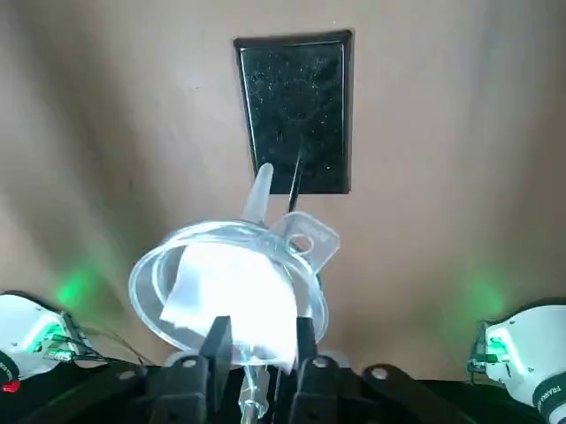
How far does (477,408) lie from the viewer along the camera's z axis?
69.8 centimetres

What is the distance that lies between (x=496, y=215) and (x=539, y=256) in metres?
0.108

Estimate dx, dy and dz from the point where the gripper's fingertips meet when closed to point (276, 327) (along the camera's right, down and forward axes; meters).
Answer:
(0.005, 0.003, 0.018)

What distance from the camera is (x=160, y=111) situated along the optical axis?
460mm

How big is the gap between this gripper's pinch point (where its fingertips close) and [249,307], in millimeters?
20

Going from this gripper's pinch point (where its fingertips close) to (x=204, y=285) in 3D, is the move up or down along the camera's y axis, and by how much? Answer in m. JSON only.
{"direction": "up", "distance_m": 0.019}

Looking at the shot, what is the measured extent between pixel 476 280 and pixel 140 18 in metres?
0.610

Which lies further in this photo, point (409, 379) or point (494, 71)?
point (494, 71)

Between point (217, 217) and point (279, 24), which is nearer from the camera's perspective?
point (279, 24)

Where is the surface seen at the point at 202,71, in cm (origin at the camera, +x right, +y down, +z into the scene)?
(-10.1, -17.7, 42.2)

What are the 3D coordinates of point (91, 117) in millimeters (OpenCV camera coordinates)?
(-271, -135, 479)

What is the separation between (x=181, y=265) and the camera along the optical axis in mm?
166

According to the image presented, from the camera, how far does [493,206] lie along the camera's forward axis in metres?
0.475

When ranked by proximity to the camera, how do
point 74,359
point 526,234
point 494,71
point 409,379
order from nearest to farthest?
1. point 409,379
2. point 494,71
3. point 526,234
4. point 74,359

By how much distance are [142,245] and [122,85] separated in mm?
281

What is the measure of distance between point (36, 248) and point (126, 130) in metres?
0.355

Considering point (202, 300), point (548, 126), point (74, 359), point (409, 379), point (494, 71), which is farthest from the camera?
point (74, 359)

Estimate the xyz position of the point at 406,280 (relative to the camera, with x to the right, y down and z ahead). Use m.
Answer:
(0.206, 0.113, 0.575)

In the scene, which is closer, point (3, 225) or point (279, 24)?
point (279, 24)

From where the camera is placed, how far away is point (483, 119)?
41.2cm

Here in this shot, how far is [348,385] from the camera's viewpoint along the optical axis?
10.4 centimetres

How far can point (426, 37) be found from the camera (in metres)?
0.371

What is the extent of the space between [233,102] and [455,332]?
56.4 centimetres

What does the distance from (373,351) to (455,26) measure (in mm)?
586

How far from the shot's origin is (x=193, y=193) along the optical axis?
53.0 centimetres

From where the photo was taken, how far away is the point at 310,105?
0.414 m

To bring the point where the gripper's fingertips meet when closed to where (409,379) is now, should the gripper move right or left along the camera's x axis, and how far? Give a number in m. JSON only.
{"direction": "right", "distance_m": 0.045}
